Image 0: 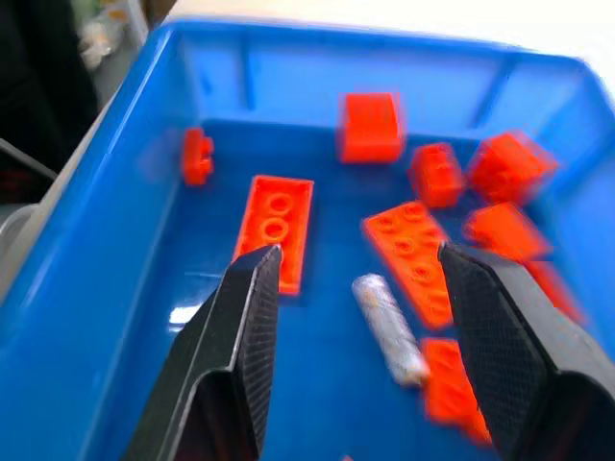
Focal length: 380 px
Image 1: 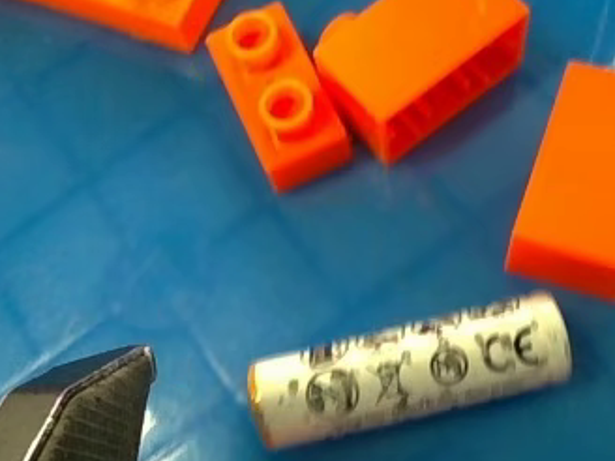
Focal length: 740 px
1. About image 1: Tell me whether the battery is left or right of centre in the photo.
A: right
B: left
A
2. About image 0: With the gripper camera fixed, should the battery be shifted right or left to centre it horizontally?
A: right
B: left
B
